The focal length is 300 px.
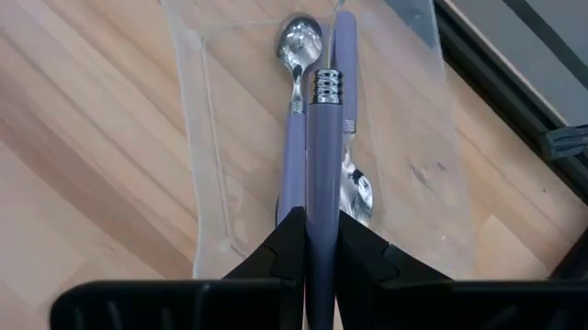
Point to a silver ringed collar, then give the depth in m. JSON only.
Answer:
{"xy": [323, 87], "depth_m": 0.089}

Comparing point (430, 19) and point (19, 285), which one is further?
point (430, 19)

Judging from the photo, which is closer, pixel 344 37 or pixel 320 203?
pixel 320 203

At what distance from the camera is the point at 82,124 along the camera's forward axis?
21.3 centimetres

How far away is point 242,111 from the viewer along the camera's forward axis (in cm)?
22.6

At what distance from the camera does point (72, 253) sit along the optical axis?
206 mm

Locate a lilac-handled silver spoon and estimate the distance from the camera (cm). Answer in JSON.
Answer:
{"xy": [322, 156], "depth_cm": 8.8}

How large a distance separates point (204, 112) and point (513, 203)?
260 millimetres

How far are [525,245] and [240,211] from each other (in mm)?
234

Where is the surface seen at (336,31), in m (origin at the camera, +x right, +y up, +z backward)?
(0.034, 0.105, -0.230)

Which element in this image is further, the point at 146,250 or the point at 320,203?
the point at 146,250

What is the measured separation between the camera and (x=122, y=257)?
21.0 centimetres

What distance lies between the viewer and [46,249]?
205 millimetres

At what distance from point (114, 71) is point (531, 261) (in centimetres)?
36.1

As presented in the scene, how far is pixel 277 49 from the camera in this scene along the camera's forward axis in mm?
229

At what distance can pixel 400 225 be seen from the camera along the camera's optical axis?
23.3 centimetres

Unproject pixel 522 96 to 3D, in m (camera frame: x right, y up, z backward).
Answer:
(0.182, 0.056, -0.234)

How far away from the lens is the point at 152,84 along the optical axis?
22.0 centimetres

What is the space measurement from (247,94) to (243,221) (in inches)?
3.77
